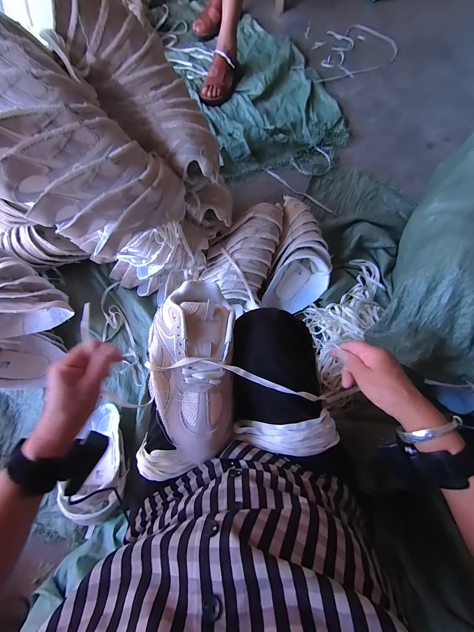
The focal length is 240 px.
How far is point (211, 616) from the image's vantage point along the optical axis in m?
0.166

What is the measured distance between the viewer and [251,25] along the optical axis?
1.130 m

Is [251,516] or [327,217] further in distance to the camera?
[327,217]

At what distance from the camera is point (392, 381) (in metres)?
0.295

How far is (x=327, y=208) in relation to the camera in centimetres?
90.9

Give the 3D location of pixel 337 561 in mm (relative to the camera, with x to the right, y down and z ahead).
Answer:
(83, 204, 200)

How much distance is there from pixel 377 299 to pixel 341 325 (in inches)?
7.24

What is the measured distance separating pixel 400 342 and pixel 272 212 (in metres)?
0.451

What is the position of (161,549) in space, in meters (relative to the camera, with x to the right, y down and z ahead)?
(-0.063, 0.193, 0.200)

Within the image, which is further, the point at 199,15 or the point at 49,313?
the point at 199,15

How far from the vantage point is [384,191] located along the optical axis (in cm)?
91.4

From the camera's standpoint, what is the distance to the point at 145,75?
440 mm

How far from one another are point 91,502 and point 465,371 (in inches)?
36.46

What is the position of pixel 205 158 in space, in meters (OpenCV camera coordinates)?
(-0.064, -0.320, 0.491)

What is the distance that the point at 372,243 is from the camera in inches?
32.01

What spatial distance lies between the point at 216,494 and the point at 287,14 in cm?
188.6

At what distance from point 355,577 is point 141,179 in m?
0.581

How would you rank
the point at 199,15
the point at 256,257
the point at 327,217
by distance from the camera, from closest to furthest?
the point at 256,257, the point at 327,217, the point at 199,15

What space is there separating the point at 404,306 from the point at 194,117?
0.596 m

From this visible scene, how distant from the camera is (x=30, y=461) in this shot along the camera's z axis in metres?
0.254

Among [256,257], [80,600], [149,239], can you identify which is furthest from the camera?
[256,257]

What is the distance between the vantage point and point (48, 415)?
277 mm
